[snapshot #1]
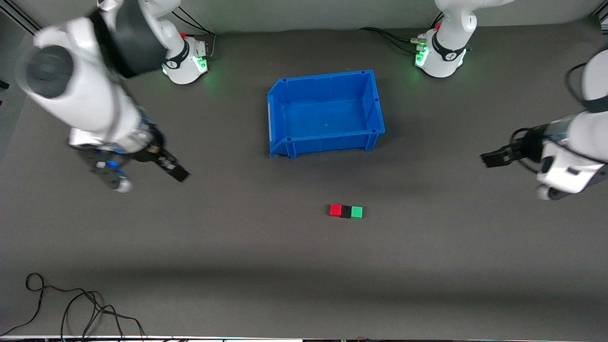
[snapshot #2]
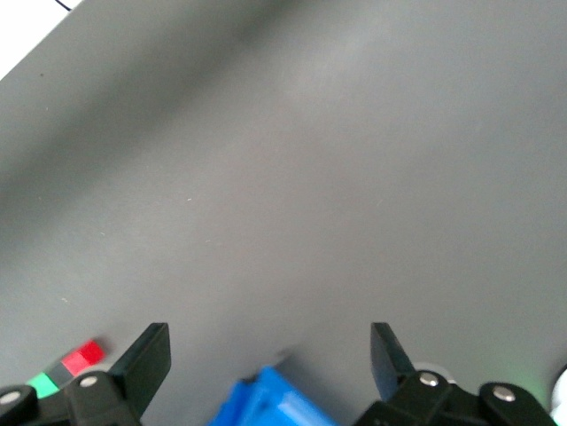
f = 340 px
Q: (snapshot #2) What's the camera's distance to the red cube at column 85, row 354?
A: It's 54.6 centimetres away.
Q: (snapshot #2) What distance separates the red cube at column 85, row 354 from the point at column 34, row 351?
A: About 9.5 centimetres.
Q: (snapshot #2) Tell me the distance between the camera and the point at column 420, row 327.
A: Looks like 57.0 centimetres.
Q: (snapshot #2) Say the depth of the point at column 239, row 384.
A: I'd say 56.6 centimetres.
